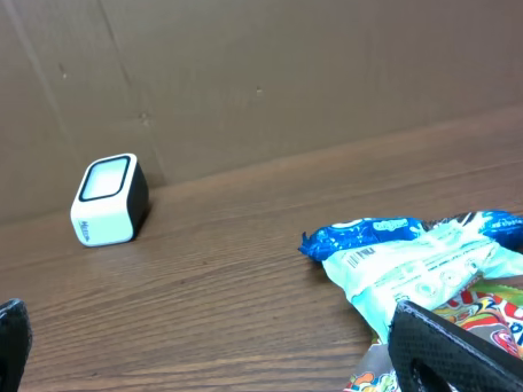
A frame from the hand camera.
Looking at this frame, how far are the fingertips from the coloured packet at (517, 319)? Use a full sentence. From the end effector fingertips to the coloured packet at (517, 319) it is 10.1 in.
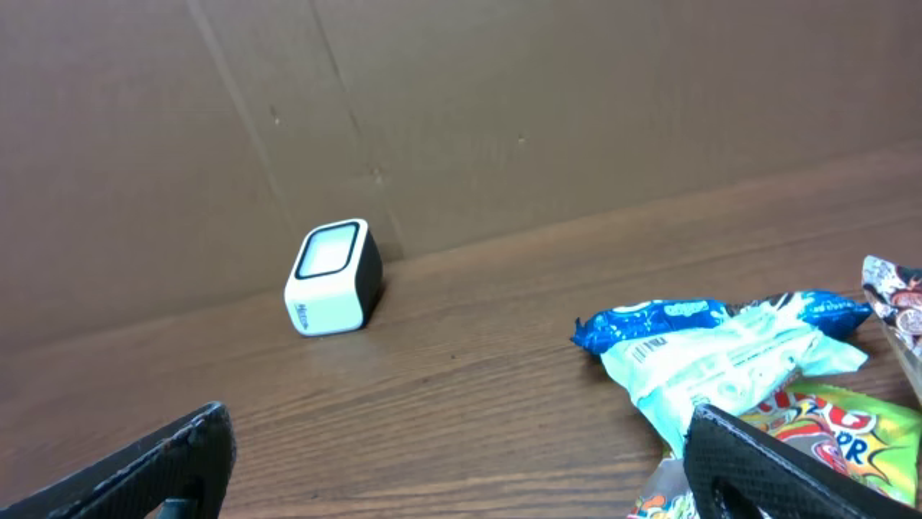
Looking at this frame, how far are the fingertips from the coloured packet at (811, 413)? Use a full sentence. From the end effector fingertips to the coloured packet at (811, 413) it is 9.9 in.
